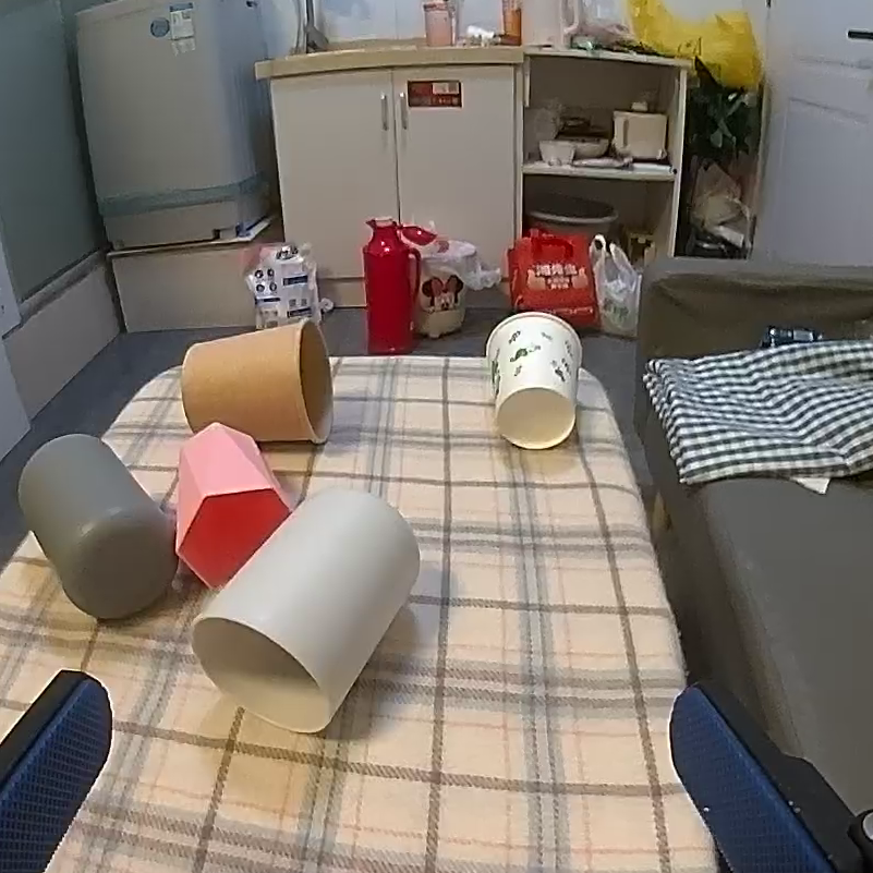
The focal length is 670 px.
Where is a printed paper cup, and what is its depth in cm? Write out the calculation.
Location: (537, 392)
Opposite edges: (490, 380), (579, 380)
Size in pixels = 579 - 490 = 89 px
Actual size ≈ 6.1 cm
Distance = focal length · actual size / size in pixels = 670 · 6.1 / 89 = 45.9 cm
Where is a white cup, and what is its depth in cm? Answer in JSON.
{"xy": [308, 621], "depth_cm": 26.2}
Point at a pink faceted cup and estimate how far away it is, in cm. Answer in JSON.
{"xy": [227, 501], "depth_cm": 33.3}
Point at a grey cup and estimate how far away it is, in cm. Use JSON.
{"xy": [96, 529], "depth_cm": 31.4}
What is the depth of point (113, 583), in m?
0.33
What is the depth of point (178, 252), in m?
1.89
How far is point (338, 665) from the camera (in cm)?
26.7
